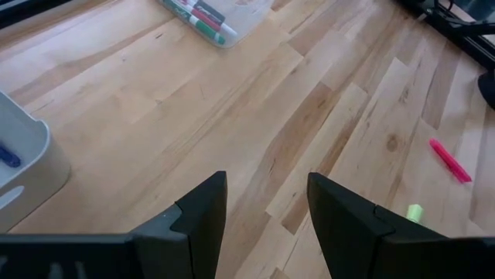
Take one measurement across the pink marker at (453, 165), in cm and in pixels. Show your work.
Real size ≈ 8.9 cm
Opposite edges: (430, 139), (467, 181)
Size in the image = √((467 − 430)² + (181 − 139)²) = 56 px
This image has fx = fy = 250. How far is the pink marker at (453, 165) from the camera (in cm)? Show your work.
Distance = focal length × real size ÷ size in the image = 250 × 8.9 ÷ 56 = 39.7 cm
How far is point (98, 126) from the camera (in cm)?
27.3
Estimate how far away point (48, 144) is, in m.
0.180
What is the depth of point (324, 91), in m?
0.399
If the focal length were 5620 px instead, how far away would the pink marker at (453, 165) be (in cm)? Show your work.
Distance = focal length × real size ÷ size in the image = 5620 × 8.9 ÷ 56 = 893.2 cm
